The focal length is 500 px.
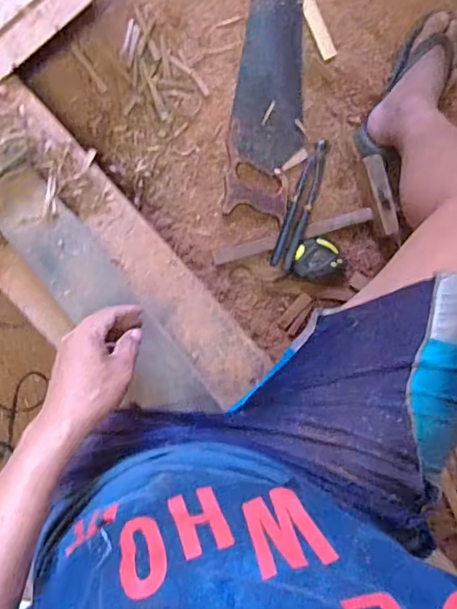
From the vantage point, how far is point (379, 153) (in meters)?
0.828

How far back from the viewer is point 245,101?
2.661 ft

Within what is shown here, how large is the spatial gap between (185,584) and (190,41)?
75.4cm

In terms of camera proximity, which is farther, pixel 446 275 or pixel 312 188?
pixel 312 188

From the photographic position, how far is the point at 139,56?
30.44 inches

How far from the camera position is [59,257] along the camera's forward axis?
634mm

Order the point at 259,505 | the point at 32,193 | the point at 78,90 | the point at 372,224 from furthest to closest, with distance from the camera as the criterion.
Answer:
the point at 372,224
the point at 78,90
the point at 32,193
the point at 259,505

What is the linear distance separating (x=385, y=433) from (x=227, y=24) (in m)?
0.665

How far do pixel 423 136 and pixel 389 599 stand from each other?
0.569m

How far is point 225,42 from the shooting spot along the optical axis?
801mm

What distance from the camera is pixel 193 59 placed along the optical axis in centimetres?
79.9

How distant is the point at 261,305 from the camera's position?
864 mm

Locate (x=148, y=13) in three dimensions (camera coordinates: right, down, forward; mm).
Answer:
(-121, -442, 772)

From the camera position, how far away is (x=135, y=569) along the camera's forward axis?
35.7cm

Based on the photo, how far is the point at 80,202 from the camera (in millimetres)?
659

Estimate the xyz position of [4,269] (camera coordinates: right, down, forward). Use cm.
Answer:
(-29.8, -4.7, 66.9)

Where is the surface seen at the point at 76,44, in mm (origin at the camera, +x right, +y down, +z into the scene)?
(-228, -390, 761)

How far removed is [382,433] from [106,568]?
0.877 feet

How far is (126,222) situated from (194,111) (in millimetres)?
246

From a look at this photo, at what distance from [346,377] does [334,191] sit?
43.7 centimetres

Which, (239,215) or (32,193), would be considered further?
(239,215)

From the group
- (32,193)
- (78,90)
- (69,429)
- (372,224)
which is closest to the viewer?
(69,429)

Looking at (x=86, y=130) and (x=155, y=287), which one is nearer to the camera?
(x=155, y=287)
